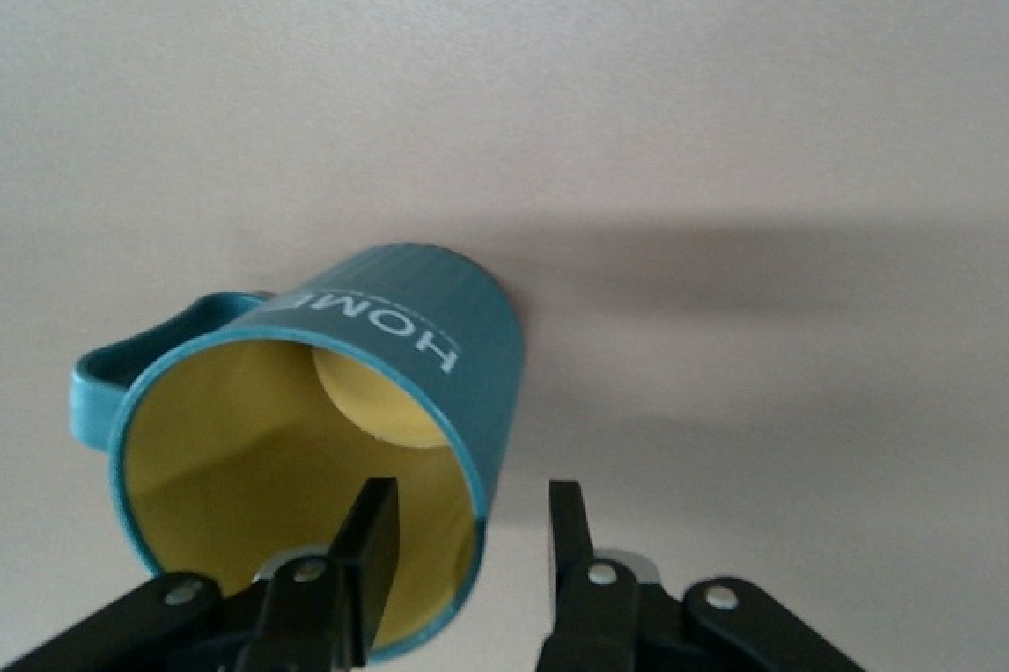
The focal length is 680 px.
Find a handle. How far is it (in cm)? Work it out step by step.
Position in the image: (103, 375)
Edges: (71, 425), (210, 293)
Size in the image = √((210 - 71)² + (425 - 293)²) = 192 px
Actual size ≈ 5.5 cm
Distance from the camera = focal length · actual size / size in the image = 680 · 5.5 / 192 = 19.5 cm
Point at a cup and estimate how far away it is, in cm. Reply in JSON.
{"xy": [243, 417], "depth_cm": 19.6}
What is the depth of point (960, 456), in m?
0.212
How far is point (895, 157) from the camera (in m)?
0.193
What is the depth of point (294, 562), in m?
0.119
